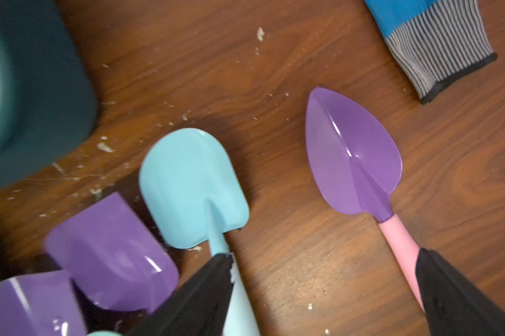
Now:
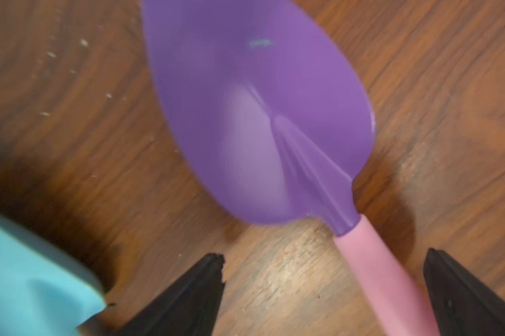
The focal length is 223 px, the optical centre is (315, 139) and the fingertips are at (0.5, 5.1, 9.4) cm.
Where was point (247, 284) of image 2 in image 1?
[317, 240]
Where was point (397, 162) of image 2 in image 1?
[416, 195]
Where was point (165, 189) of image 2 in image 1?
[295, 172]
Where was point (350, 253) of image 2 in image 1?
[387, 230]
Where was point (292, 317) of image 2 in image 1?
[336, 271]
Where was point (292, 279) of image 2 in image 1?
[343, 245]
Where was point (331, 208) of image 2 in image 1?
[378, 206]
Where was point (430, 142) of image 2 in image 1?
[434, 189]
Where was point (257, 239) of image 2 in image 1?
[332, 214]
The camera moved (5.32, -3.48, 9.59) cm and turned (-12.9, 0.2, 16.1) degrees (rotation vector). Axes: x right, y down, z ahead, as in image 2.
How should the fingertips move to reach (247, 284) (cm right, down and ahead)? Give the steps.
Match in image 1: (317, 240)
Lens distortion: small
Corrected for the turn = (317, 240) rotated by (12.9, -0.2, -16.1) degrees = (335, 181)
Parallax in y = 181 − 284 = -103 px
Pixels from centre = 181 − 139 = 42 px
Depth = (focal length × move down − pixels from centre × move ahead) / parallax = (223 × (-3.48) − 42 × 9.59) / (-103) = (-776.04 − 402.78) / (-103) = -1178.82 / (-103) = 11.4 cm
Right of the camera ≈ -3.6 cm
Down from the camera ≈ 6.9 cm
Offset = (right, down, depth) − fingertips = (-3.6, 6.9, 11.4) − (0.5, 5.1, 9.4) = (-4.1, 1.8, 2.0) cm
Between the fingers? no
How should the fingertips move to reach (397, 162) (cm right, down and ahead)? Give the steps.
Match in image 1: (416, 195)
Lens distortion: small, but non-square pixels can throw off triangulation
Depth ≈ 10.6 cm
Right of the camera = (x − centre x) × depth / focal length = (397 − 315) × 10.6 / 223 = 3.9 cm
Down from the camera = (y − centre y) × depth / focal length = (162 − 139) × 10.6 / 223 = 1.1 cm
Offset = (right, down, depth) − fingertips = (3.9, 1.1, 10.6) − (0.5, 5.1, 9.4) = (3.4, -4.0, 1.2) cm
Between the fingers? no
